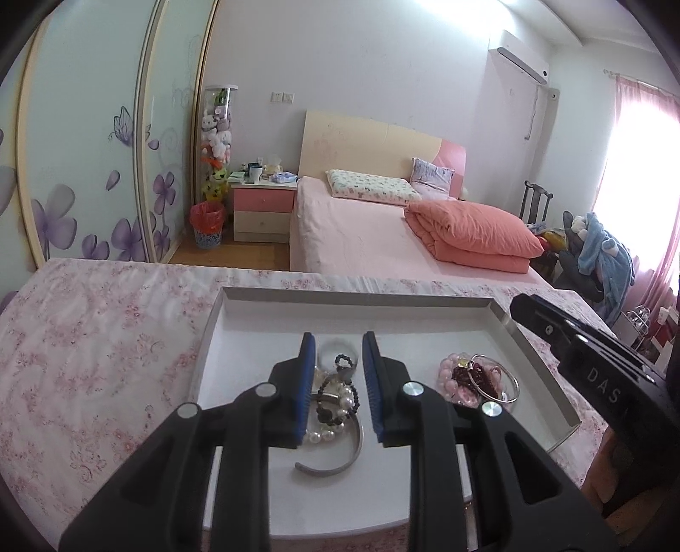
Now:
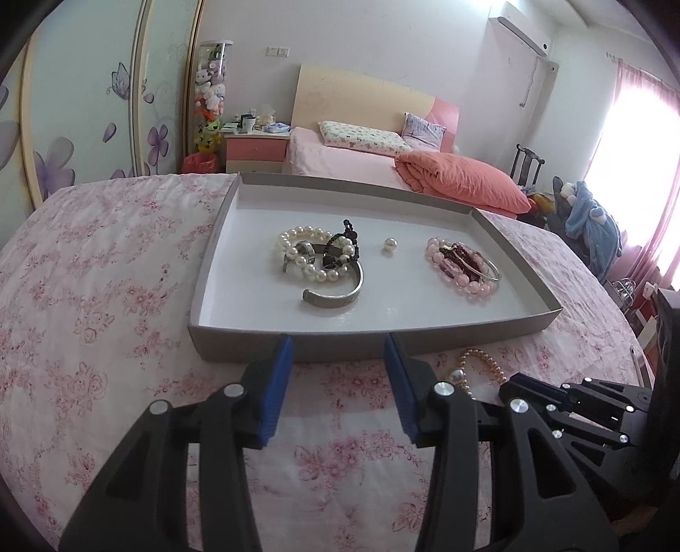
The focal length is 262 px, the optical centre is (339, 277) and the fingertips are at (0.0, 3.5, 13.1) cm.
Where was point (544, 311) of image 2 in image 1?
[564, 429]
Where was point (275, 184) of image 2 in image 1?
[263, 299]
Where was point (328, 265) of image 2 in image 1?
[323, 422]
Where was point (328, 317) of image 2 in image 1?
[322, 487]
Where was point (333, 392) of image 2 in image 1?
out of view
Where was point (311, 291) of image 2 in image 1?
[303, 463]
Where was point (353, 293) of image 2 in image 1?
[351, 461]
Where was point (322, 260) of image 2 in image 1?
[316, 413]
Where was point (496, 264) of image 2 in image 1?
[515, 373]
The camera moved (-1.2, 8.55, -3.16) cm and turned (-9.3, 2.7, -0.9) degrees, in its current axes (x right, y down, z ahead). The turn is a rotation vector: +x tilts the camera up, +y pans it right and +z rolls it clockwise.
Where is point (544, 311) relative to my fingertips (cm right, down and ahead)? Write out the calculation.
Same point in image 1: (564, 429)
Lens distortion: too large to triangulate
Estimated depth ≈ 22.2 cm
Right of the camera ≈ 22.8 cm
Down from the camera ≈ 3.8 cm
From the fingertips = (right, down, depth) - fingertips = (22.8, 3.8, 22.2) - (0.0, 3.5, 13.1) = (22.8, 0.3, 9.1) cm
If I closed now, would that point be between the fingertips? no
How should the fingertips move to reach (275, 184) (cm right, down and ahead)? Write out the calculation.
Same point in image 1: (263, 299)
Lens distortion: too large to triangulate
Estimated depth ≈ 27.5 cm
Right of the camera ≈ -7.2 cm
Down from the camera ≈ -10.5 cm
From the fingertips = (right, down, depth) - fingertips = (-7.2, -10.5, 27.5) - (0.0, 3.5, 13.1) = (-7.2, -14.0, 14.4) cm
If I closed now, would that point be between the fingertips? no
